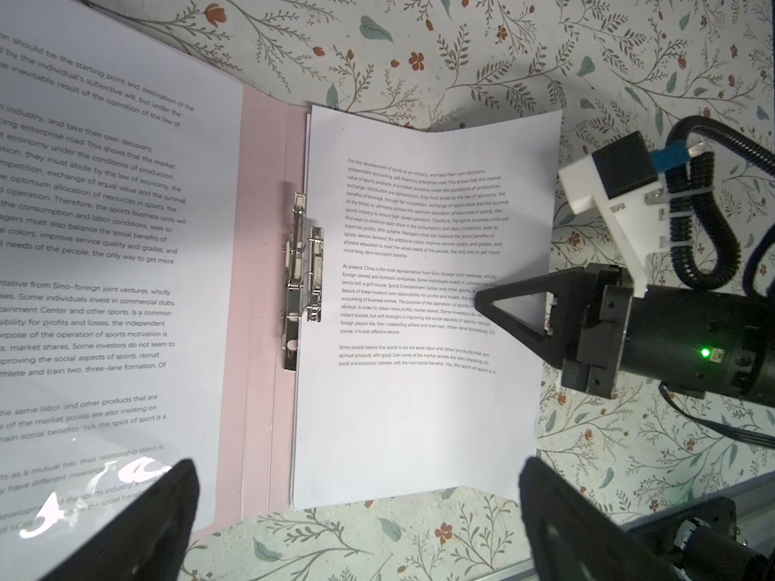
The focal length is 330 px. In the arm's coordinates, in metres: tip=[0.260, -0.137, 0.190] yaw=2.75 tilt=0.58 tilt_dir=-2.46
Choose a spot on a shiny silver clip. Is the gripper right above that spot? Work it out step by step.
Shiny silver clip: pixel (296, 271)
Where the gripper would land: (288, 368)
Error right in the image ~ 0.006 m
Error up in the image ~ 0.072 m
Image right, in the arm's axes = (cos(yaw), sin(yaw)) = (cos(2.75), sin(2.75)) = (-0.924, 0.382)
Image up, in the arm's axes = (-sin(yaw), cos(yaw)) = (-0.382, -0.924)
Move = error right * image right + error up * image up = 0.006 * (-0.924, 0.382) + 0.072 * (-0.382, -0.924) = (-0.033, -0.064) m
Goal = tip + move = (0.260, -0.137) + (-0.033, -0.064) = (0.227, -0.201) m
Distance to move = sqrt((-0.033)**2 + (-0.064)**2) = 0.072 m
Lined up (within 0.02 m)? 0.072 >= 0.02, so no
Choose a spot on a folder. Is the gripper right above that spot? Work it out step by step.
Folder: pixel (255, 301)
Where the gripper would land: (288, 368)
Error right in the image ~ -0.025 m
Error up in the image ~ 0.049 m
Image right, in the arm's axes = (cos(yaw), sin(yaw)) = (cos(2.75), sin(2.75)) = (-0.924, 0.382)
Image up, in the arm's axes = (-sin(yaw), cos(yaw)) = (-0.382, -0.924)
Move = error right * image right + error up * image up = -0.025 * (-0.924, 0.382) + 0.049 * (-0.382, -0.924) = (0.004, -0.055) m
Goal = tip + move = (0.260, -0.137) + (0.004, -0.055) = (0.264, -0.192) m
Distance to move = sqrt(0.004**2 + (-0.055)**2) = 0.055 m
Lined up (within 0.02 m)? 0.055 >= 0.02, so no
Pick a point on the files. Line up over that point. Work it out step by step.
Files: pixel (421, 427)
Where the gripper would land: (288, 368)
Error right in the image ~ 0.121 m
Error up in the image ~ -0.058 m
Image right, in the arm's axes = (cos(yaw), sin(yaw)) = (cos(2.75), sin(2.75)) = (-0.924, 0.382)
Image up, in the arm's axes = (-sin(yaw), cos(yaw)) = (-0.382, -0.924)
Move = error right * image right + error up * image up = 0.121 * (-0.924, 0.382) + (-0.058) * (-0.382, -0.924) = (-0.090, 0.100) m
Goal = tip + move = (0.260, -0.137) + (-0.090, 0.100) = (0.170, -0.037) m
Distance to move = sqrt((-0.090)**2 + 0.100**2) = 0.135 m
Lined up to begin with (within 0.02 m)? 0.135 >= 0.02, so no
